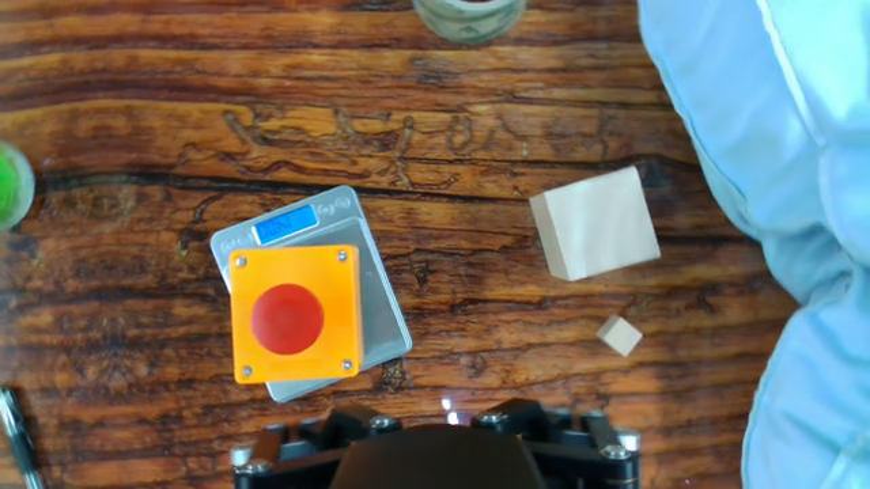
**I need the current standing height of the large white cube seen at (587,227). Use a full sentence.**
The large white cube seen at (587,227) stands 2.4 inches high.

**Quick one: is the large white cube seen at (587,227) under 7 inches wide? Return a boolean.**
True

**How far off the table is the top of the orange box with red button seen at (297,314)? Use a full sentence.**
The top of the orange box with red button seen at (297,314) is 4.3 inches above the table.

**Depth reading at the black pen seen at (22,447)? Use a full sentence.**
The black pen seen at (22,447) appears at a camera distance of 17.0 inches.

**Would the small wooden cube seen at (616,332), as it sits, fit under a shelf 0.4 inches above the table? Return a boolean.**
False

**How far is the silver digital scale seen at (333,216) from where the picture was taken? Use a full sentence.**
The photo places the silver digital scale seen at (333,216) at a depth of 16.9 inches.

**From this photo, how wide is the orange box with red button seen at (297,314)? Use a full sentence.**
The estimated width of the orange box with red button seen at (297,314) is 2.9 inches.

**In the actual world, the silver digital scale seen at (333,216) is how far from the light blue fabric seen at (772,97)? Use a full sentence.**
distance from the silver digital scale seen at (333,216) to the light blue fabric seen at (772,97) is roughly 11.1 inches

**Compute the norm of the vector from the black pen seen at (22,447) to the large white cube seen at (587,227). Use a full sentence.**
Measured point to point, the black pen seen at (22,447) and the large white cube seen at (587,227) are 16.5 inches apart.

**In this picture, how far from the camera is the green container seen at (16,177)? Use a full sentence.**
Measured from the camera, the green container seen at (16,177) is 16.3 inches away.

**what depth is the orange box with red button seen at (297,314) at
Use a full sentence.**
Looking through the camera, the orange box with red button seen at (297,314) is about 13.2 inches away.

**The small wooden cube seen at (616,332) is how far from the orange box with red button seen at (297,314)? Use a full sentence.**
Going straight from the orange box with red button seen at (297,314) to the small wooden cube seen at (616,332) covers 8.7 inches.

